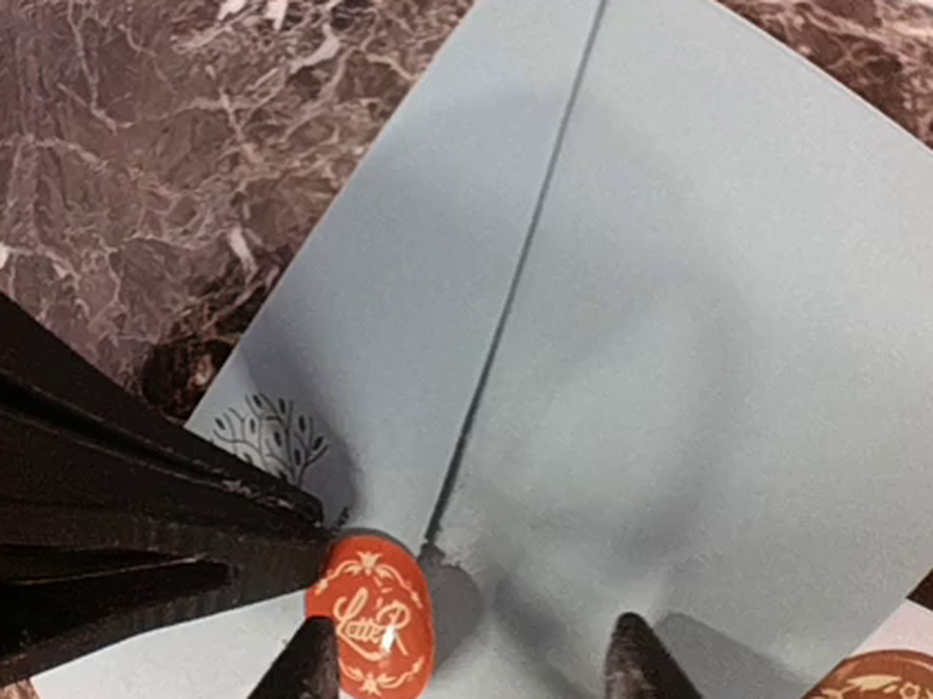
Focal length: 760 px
Relative to where the gripper currently aims, the envelope near x=646, y=328 lies 25 mm to the right and 33 mm up.
Measured at the fingertips, my distance to the small orange-red round sticker near x=372, y=595 is 22 mm.
The axial distance from the jaws to the envelope near x=646, y=328 is 30 mm.
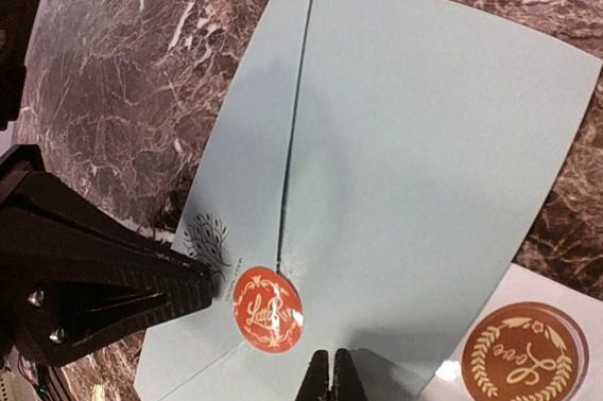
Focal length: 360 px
Relative to where the gripper currently aims, the envelope near x=418, y=117 lies 23 mm to the right and 62 mm up.
Measured at the fingertips, my distance to the small orange-red round sticker near x=268, y=304 is 31 mm.
The axial distance from the jaws to the envelope near x=418, y=117 is 30 mm.
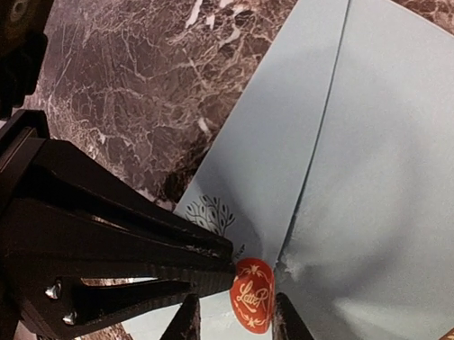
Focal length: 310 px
Relative to where the gripper currently aims, the envelope near x=366, y=167 lies 39 mm to the right and 45 mm up.
Measured at the fingertips, my distance to the small orange-red round sticker near x=252, y=290 is 9 mm.
The axial distance from the jaws to the envelope near x=366, y=167 is 15 mm.
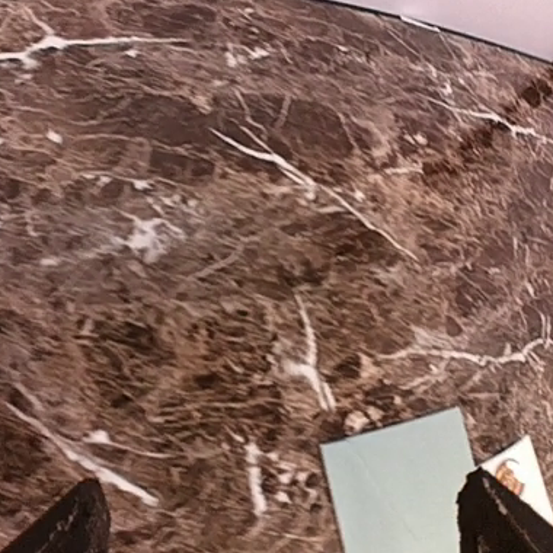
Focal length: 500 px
Measured at the fingertips, my distance to the envelope near x=398, y=475 is 208 mm.
